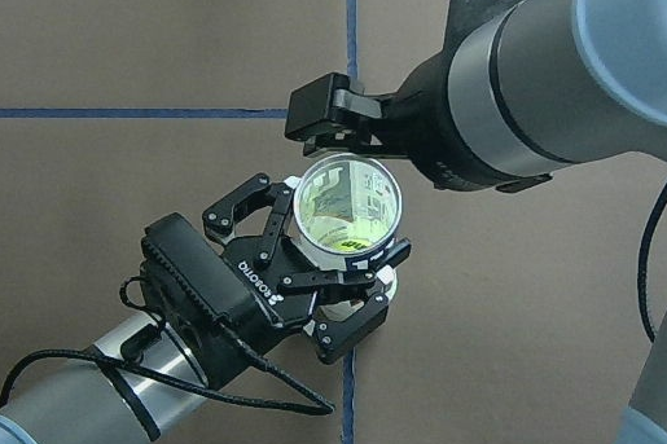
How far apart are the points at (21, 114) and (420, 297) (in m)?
0.43
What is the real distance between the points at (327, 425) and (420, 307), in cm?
13.5
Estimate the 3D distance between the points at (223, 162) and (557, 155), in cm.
54.1
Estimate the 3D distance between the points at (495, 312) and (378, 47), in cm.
29.9
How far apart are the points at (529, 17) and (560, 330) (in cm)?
50.2
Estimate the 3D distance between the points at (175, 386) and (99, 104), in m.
0.42
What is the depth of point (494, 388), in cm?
79.9
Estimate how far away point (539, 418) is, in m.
0.79
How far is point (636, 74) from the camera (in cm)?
30.9
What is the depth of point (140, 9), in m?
0.94
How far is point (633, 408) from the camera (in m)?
0.38
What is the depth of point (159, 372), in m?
0.57
